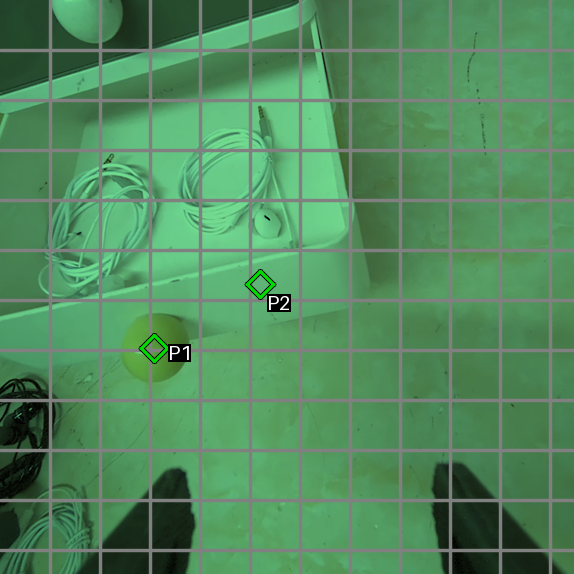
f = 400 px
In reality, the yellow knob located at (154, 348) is 28 mm wide.
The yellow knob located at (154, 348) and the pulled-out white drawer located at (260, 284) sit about 53 mm from each other.
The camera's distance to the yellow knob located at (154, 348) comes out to 172 mm.
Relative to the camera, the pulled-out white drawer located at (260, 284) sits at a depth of 169 mm.
